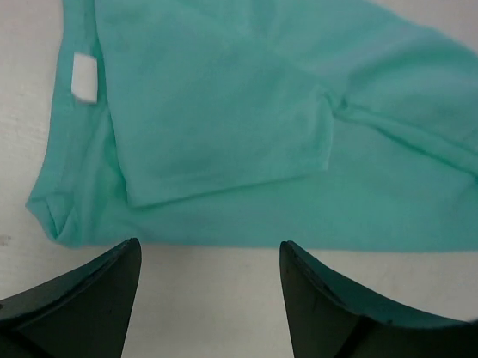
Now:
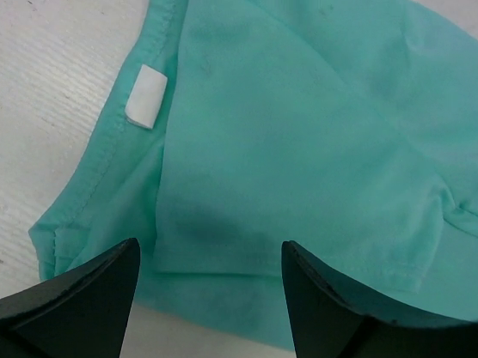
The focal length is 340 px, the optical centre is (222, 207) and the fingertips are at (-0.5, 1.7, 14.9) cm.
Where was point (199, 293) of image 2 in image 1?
[171, 216]
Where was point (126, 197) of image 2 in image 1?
[93, 161]
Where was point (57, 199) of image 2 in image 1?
[39, 176]
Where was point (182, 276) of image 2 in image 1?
[154, 207]
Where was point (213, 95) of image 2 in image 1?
[136, 65]
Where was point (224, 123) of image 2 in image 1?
[150, 84]
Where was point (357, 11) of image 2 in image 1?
out of view
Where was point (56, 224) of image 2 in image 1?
[45, 195]
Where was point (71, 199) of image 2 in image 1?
[50, 173]
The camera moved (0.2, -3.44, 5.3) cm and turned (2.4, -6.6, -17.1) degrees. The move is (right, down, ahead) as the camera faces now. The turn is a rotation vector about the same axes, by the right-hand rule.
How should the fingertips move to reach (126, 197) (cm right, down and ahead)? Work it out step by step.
Same point in image 1: (93, 161)
Lens distortion: small
Without the rotation = (93, 161) rotated by (-2.4, 6.6, 17.1) degrees = (152, 148)
Disparity in y = 148 - 197 = -49 px
Pixels from centre = 148 - 207 = -59 px
Depth = (focal length * move down - pixels from centre * move ahead) / disparity = (340 * (-3.44) - (-59) * 5.3) / (-49) = (-1169.6 - (-312.7)) / (-49) = -856.9 / (-49) = 17.5 cm
Right of the camera = (x - centre x) * depth / focal length = (126 - 222) * 17.5 / 340 = -4.9 cm
Down from the camera = (y - centre y) * depth / focal length = (197 - 207) * 17.5 / 340 = -0.5 cm
Offset = (right, down, depth) - fingertips = (-4.9, -0.5, 17.5) - (-0.5, 1.7, 14.9) = (-4.4, -2.2, 2.6) cm
Is that point where the fingertips would close? no
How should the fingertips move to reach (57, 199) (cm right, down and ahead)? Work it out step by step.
Same point in image 1: (39, 176)
Lens distortion: small
Without the rotation = (39, 176) rotated by (-2.4, 6.6, 17.1) degrees = (101, 147)
Disparity in y = 147 - 199 = -52 px
Pixels from centre = 147 - 207 = -60 px
Depth = (focal length * move down - pixels from centre * move ahead) / disparity = (340 * (-3.44) - (-60) * 5.3) / (-52) = (-1169.6 - (-318)) / (-52) = -851.6 / (-52) = 16.4 cm
Right of the camera = (x - centre x) * depth / focal length = (57 - 222) * 16.4 / 340 = -8.0 cm
Down from the camera = (y - centre y) * depth / focal length = (199 - 207) * 16.4 / 340 = -0.4 cm
Offset = (right, down, depth) - fingertips = (-8.0, -0.4, 16.4) - (-0.5, 1.7, 14.9) = (-7.5, -2.1, 1.5) cm
Is that point where the fingertips would close? no
